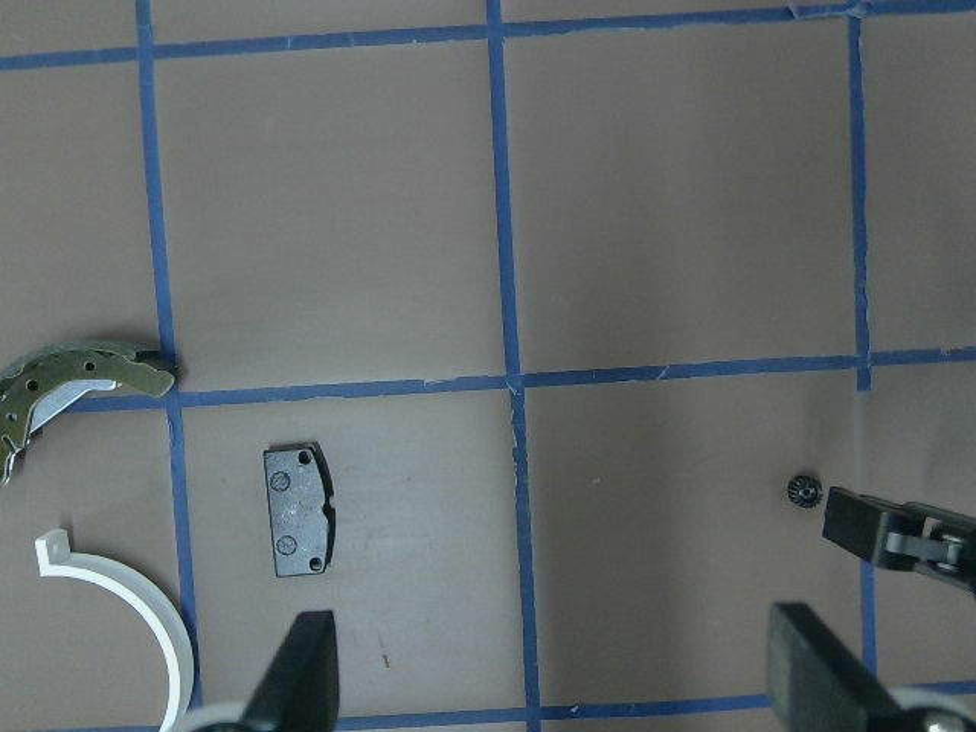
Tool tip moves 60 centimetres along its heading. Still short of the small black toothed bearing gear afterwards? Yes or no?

no

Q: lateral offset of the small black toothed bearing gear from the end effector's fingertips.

For the small black toothed bearing gear: 20.2 centimetres right.

